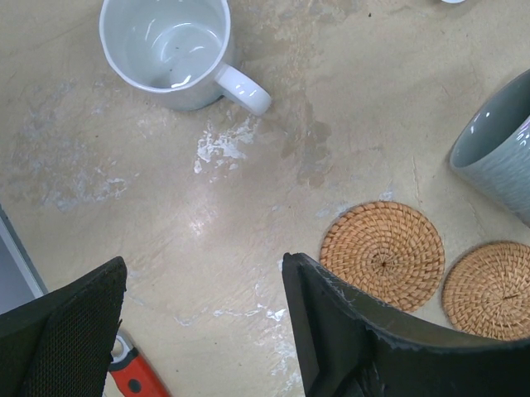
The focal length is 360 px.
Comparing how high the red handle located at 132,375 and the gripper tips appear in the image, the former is lower.
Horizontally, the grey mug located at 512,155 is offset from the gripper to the right.
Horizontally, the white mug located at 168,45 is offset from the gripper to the left.
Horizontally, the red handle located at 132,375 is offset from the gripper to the left.
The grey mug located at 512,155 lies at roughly 231 mm from the camera.
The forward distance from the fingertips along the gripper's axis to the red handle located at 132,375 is 21 mm.
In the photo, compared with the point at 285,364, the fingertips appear higher.
